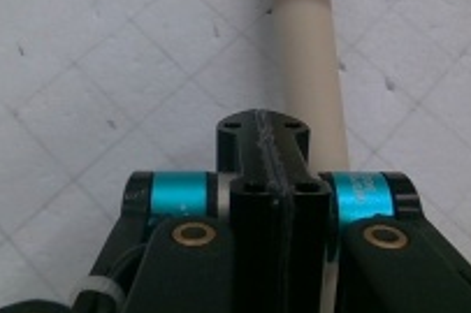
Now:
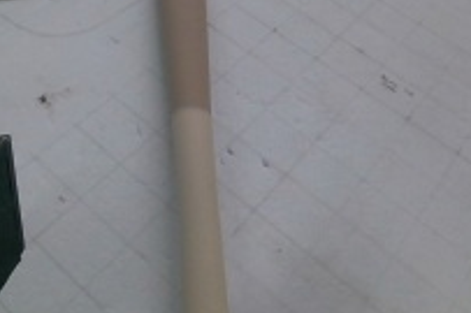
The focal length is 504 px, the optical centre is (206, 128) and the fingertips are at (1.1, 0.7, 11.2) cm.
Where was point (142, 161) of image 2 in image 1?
[221, 74]
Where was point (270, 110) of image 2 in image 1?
[396, 9]
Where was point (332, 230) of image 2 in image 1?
out of view
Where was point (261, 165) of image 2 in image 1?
[383, 88]
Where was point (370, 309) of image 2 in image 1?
out of view
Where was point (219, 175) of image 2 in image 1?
[341, 98]
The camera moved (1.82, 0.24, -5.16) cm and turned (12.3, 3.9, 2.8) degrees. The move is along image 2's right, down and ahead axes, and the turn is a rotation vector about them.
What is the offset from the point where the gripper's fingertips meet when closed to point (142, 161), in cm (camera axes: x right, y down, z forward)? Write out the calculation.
Same point in image 1: (221, 74)
Lens distortion: small
Without the rotation = (221, 74) rotated by (-12.3, -3.9, -2.8) degrees = (187, 183)
Parallax in x = 187 − 142 = 45 px
Pixels from centre = 187 − 206 = -19 px
Depth = (focal length × move right − pixels from centre × move ahead) / parallax = (504 × 1.82 − (-19) × (-5.16)) / 45 = (917.28 − 98.04) / 45 = 819.24 / 45 = 18.2 cm
Right of the camera = (x − centre x) × depth / focal length = (142 − 206) × 18.2 / 504 = -2.3 cm
Down from the camera = (y − centre y) × depth / focal length = (161 − 128) × 18.2 / 504 = 1.2 cm
From the fingertips = (right, down, depth) − fingertips = (-2.3, 1.2, 18.2) − (1.1, 0.7, 11.2) = (-3.4, 0.5, 7.0) cm
Would the fingertips close on that exact spot? no
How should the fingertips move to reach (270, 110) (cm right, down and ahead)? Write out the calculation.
Same point in image 1: (396, 9)
Lens distortion: small
Without the rotation = (396, 9) rotated by (-12.3, -3.9, -2.8) degrees = (350, 113)
Parallax in x = 350 − 270 = 80 px
Pixels from centre = 350 − 206 = 144 px
Depth = (focal length × move right − pixels from centre × move ahead) / parallax = (504 × 1.82 − 144 × (-5.16)) / 80 = (917.28 − (-743.04)) / 80 = 1660.32 / 80 = 20.8 cm
Right of the camera = (x − centre x) × depth / focal length = (270 − 206) × 20.8 / 504 = 2.6 cm
Down from the camera = (y − centre y) × depth / focal length = (110 − 128) × 20.8 / 504 = -0.7 cm
From the fingertips = (right, down, depth) − fingertips = (2.6, -0.7, 20.8) − (1.1, 0.7, 11.2) = (1.5, -1.4, 9.6) cm
Would the fingertips close on that exact spot? no
